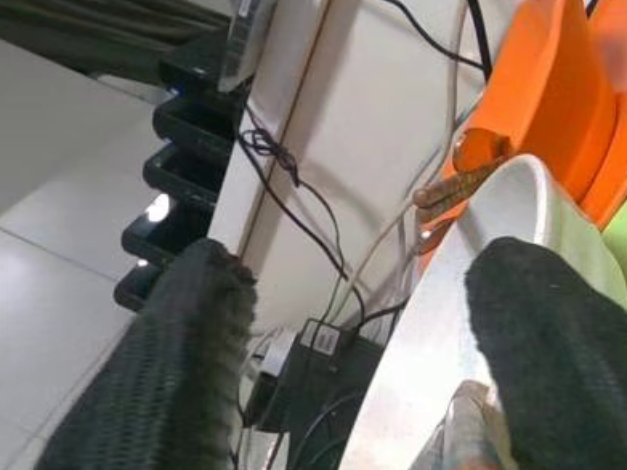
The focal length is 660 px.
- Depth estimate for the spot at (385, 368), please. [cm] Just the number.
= 31.3
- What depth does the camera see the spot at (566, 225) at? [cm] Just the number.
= 18.7
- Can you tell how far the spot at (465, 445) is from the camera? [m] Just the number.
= 0.089
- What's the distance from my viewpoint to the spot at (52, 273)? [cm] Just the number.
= 97.2
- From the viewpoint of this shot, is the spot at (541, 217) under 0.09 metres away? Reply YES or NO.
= NO
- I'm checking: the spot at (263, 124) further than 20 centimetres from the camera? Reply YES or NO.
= YES
